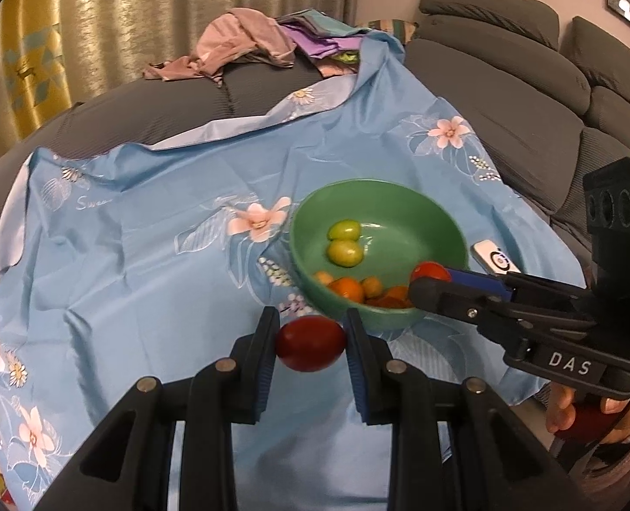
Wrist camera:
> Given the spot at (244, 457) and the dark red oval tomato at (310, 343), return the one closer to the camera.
The dark red oval tomato at (310, 343) is closer.
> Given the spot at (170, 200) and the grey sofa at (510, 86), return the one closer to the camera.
The spot at (170, 200) is closer.
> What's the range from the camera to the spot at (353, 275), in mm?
The camera is 336 mm from the spot at (353, 275).
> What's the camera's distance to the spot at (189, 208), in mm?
414 mm, roughly.
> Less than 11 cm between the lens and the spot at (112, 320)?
nope
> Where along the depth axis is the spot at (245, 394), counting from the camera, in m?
It's about 0.070 m away.
